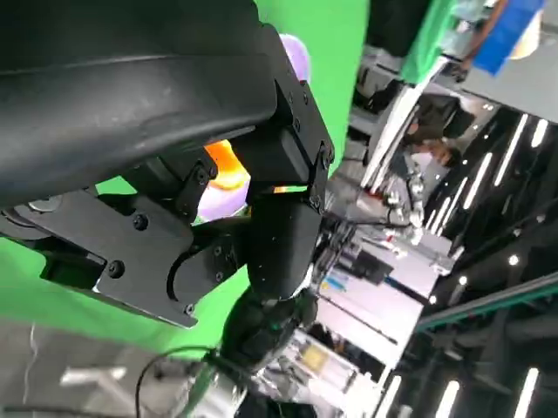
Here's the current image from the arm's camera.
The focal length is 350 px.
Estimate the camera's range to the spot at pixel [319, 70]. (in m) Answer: 0.48 m.
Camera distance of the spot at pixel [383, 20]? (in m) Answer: 0.86 m.
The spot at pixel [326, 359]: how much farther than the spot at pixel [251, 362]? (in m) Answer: 1.61 m.
